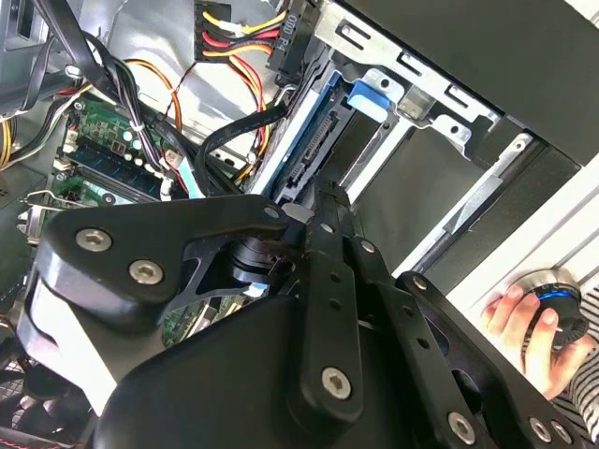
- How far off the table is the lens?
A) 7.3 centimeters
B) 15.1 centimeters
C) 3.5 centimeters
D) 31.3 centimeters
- D
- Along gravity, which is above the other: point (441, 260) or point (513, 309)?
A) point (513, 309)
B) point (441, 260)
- B
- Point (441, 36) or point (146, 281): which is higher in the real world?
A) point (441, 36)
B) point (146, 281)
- B
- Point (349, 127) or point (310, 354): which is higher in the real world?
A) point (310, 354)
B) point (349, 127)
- A
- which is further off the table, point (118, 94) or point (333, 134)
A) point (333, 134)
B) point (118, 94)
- A
